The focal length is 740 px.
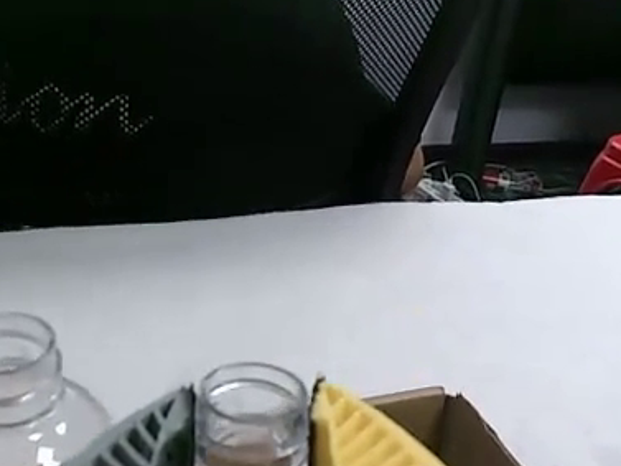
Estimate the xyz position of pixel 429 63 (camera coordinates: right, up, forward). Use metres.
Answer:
(0.093, 0.134, 0.597)

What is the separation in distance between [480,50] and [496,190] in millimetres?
486

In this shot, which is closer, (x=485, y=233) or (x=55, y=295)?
(x=55, y=295)

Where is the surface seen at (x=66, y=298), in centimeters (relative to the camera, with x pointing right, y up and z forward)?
(-11.5, -3.1, 34.4)

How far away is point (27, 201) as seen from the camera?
0.563 m

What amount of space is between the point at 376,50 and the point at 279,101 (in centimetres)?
8.3

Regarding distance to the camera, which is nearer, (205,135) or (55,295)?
(55,295)

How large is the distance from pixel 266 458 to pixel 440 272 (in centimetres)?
29.2

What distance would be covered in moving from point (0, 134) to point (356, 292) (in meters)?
0.297

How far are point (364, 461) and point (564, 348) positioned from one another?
0.274 metres

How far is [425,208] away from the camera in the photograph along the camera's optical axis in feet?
1.574

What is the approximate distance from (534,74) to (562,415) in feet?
8.155

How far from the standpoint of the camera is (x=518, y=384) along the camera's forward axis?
1.085ft

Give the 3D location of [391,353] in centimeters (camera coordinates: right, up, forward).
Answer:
(3.7, -5.5, 33.9)

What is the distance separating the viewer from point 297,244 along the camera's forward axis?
0.419 meters

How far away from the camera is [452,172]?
281.7 cm

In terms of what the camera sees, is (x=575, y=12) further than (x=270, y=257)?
Yes

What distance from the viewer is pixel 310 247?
1.368 ft

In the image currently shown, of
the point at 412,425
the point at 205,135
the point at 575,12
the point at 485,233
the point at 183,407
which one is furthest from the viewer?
the point at 575,12

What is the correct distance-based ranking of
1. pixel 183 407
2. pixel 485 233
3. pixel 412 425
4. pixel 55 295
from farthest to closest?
pixel 485 233 > pixel 55 295 > pixel 412 425 > pixel 183 407

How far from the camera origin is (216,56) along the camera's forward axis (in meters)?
0.510

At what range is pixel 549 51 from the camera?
259.1cm

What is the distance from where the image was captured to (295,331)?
0.344 m
